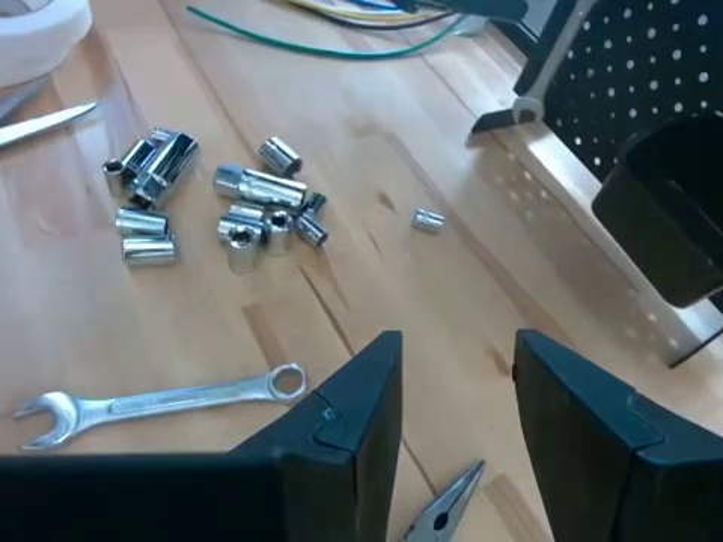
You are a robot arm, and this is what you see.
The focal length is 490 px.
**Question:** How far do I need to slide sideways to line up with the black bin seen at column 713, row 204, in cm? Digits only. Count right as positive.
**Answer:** 17.9

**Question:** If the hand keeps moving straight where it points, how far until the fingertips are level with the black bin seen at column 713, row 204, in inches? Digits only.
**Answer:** 9.0

